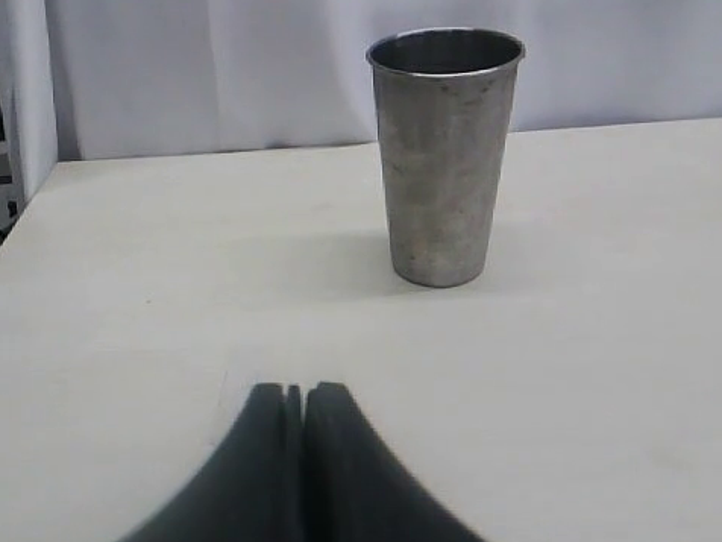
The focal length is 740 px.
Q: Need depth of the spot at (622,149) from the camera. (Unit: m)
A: 0.647 metres
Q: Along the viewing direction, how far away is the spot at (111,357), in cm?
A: 43.4 centimetres
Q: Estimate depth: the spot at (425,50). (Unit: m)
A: 0.473 metres
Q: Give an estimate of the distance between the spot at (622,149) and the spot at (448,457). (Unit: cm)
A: 38.7 centimetres
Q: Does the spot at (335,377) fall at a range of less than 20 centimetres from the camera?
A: no
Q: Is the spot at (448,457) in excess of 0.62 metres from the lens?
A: no
